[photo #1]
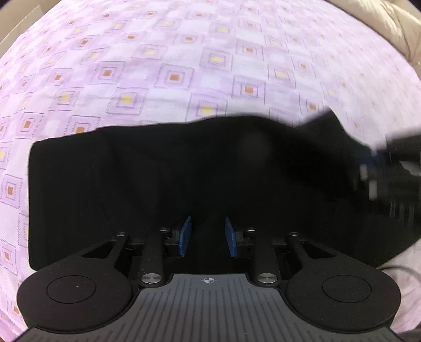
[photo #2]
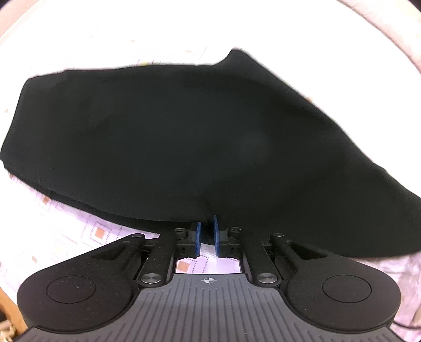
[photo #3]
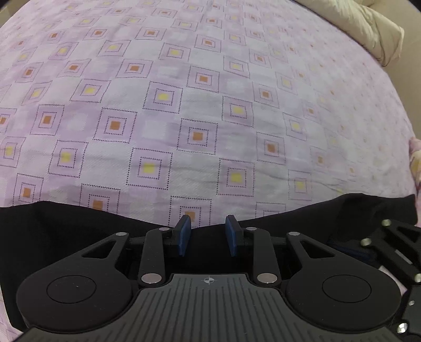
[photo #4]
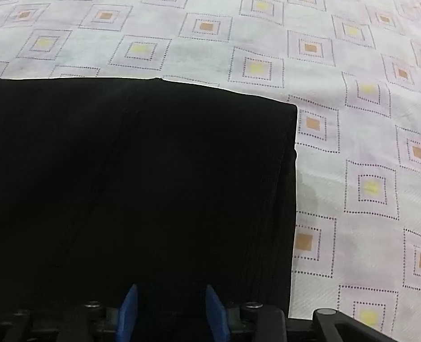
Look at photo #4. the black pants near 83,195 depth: 14.7 centimetres
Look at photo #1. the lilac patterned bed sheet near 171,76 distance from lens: 16.7 centimetres
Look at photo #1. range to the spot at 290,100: 17.5 centimetres
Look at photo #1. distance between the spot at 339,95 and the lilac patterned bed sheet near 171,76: 21.2 centimetres
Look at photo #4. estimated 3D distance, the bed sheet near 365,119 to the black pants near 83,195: 19.6 centimetres
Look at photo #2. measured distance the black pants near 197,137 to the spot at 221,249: 8.8 centimetres
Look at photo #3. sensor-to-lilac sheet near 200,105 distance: 17.5 centimetres
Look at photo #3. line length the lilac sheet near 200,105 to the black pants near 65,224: 15.5 centimetres
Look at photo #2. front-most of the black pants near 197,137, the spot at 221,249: the spot at 221,249
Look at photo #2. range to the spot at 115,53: 18.2 centimetres
